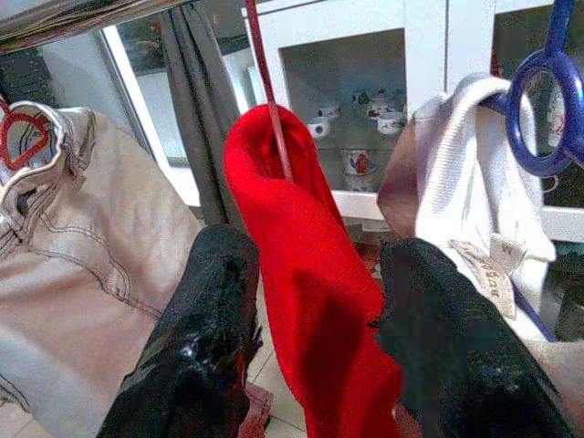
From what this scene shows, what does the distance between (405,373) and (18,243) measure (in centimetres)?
32.5

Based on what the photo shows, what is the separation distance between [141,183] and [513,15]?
0.531 meters

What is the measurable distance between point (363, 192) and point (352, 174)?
49mm

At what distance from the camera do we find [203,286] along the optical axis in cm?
6.9

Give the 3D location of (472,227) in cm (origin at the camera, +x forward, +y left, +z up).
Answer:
(23.5, -11.5, -0.8)

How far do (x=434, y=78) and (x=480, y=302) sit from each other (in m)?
0.568

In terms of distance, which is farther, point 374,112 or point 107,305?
point 374,112

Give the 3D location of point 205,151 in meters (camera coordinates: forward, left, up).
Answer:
(1.170, 0.274, 0.199)

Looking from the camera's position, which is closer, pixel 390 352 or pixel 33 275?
pixel 390 352

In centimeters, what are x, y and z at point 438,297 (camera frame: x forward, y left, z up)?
(7.2, -2.8, -1.6)

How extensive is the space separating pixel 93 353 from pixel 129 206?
0.598 feet

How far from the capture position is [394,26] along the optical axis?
0.549m

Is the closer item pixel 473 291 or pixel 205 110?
pixel 473 291

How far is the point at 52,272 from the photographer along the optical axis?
0.316m

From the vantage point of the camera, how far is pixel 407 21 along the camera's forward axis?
538 millimetres

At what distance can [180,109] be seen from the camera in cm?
111.3

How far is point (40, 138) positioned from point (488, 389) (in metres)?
0.448

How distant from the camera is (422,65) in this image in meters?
0.558

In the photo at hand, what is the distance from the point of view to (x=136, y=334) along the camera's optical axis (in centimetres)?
39.3

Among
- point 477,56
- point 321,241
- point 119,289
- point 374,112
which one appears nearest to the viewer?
point 321,241

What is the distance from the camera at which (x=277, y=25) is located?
63.6cm

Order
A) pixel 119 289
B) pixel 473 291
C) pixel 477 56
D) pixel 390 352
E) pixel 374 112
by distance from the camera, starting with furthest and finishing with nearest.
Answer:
pixel 374 112 → pixel 477 56 → pixel 119 289 → pixel 390 352 → pixel 473 291

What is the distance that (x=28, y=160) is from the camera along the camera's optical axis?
0.363 m
